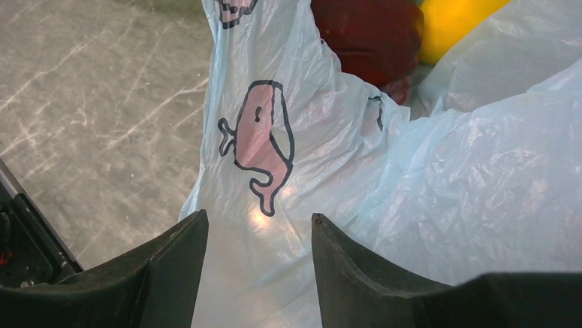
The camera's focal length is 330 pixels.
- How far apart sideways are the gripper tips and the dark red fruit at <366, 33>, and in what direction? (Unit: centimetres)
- right: 6.4 cm
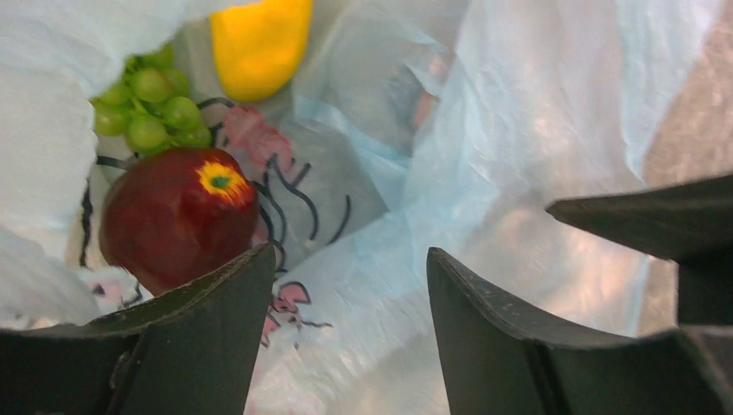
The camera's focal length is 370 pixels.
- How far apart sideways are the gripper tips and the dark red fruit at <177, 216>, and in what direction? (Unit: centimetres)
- left: 7.8 cm
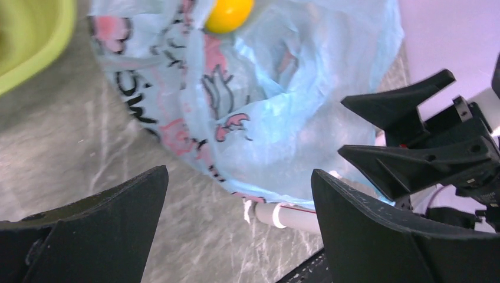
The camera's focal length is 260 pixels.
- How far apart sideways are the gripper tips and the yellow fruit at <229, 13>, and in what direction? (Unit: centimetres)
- left: 2.0 cm
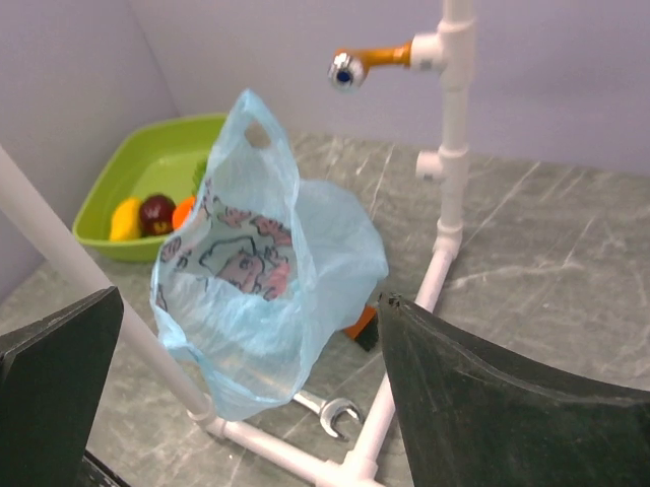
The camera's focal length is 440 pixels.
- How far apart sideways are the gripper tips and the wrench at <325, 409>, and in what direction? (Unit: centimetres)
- right: 8.2 cm
